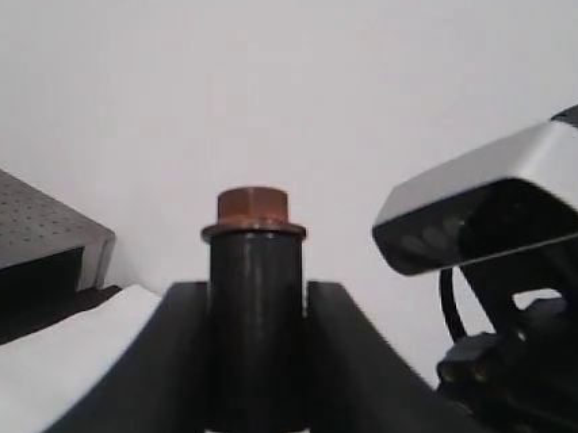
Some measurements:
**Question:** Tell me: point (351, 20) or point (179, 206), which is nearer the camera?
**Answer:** Point (351, 20).

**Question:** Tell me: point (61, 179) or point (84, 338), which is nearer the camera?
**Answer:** Point (84, 338).

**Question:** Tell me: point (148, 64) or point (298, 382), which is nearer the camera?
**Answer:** Point (298, 382).

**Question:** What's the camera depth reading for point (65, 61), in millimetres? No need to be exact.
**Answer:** Approx. 913 millimetres.

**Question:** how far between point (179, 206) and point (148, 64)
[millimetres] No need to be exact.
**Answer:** Approx. 192 millimetres.

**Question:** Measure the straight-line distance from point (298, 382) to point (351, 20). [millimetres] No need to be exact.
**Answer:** Approx. 664 millimetres.

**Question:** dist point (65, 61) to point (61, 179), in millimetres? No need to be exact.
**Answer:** Approx. 171 millimetres.

